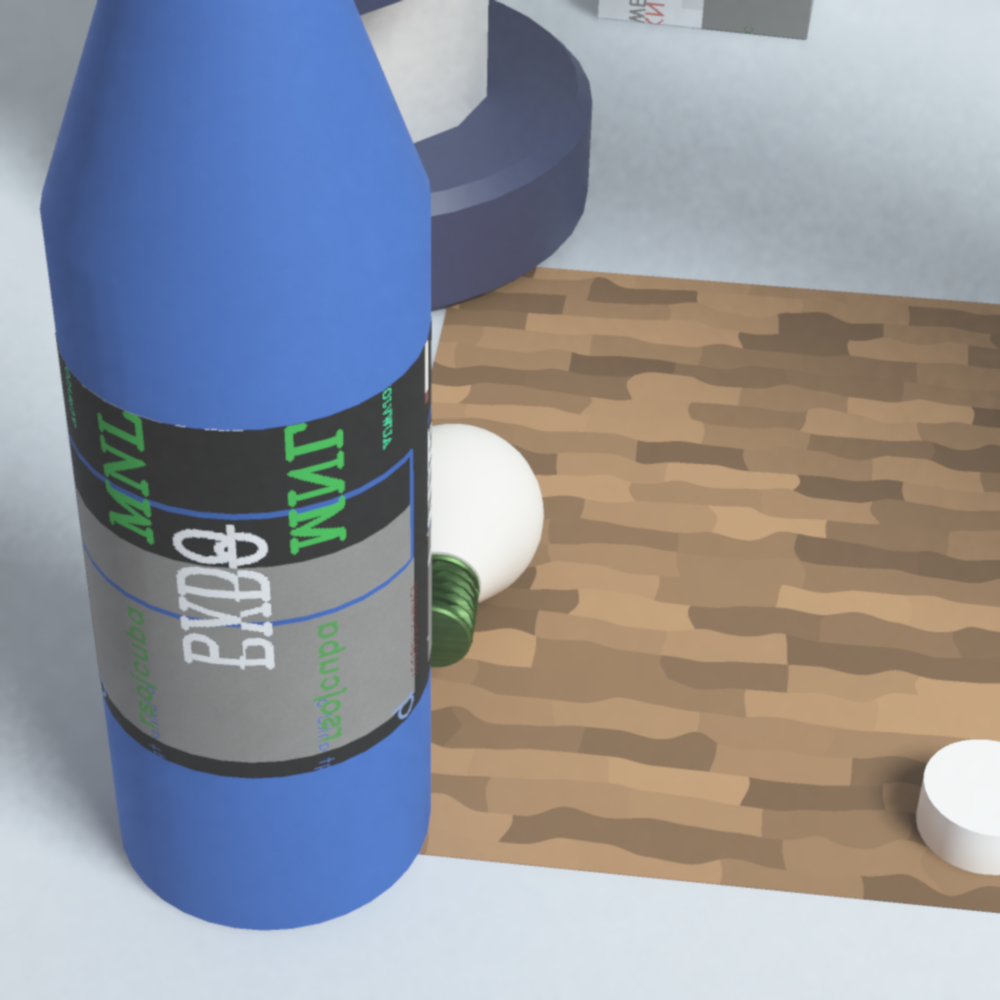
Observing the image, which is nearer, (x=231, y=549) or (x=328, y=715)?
(x=231, y=549)

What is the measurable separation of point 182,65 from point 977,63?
0.419 metres

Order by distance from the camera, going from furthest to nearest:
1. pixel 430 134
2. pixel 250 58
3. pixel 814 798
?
pixel 430 134
pixel 814 798
pixel 250 58

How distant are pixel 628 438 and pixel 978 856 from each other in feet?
0.483

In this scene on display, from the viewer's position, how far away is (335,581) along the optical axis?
35.5 cm

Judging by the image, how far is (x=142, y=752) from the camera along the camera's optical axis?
0.385 m

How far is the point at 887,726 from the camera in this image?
0.448 meters

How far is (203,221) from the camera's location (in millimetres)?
313

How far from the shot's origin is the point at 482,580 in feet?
1.473

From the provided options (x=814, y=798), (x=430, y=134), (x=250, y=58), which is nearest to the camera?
(x=250, y=58)

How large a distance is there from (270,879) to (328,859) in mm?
11

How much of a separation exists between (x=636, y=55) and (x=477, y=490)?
26.3cm

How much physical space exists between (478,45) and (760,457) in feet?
0.438

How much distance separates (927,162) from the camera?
625 mm

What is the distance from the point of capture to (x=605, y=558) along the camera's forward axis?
48.7 cm

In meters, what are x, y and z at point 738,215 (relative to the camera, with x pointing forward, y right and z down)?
(0.601, 0.065, -0.078)

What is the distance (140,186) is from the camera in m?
0.313

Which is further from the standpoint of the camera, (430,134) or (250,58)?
(430,134)

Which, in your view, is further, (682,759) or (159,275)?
(682,759)

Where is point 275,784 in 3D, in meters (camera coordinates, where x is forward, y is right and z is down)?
(0.380, -0.039, 0.049)

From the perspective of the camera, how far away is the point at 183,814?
388mm

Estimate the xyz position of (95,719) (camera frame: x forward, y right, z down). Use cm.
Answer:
(44.5, -8.2, 4.4)
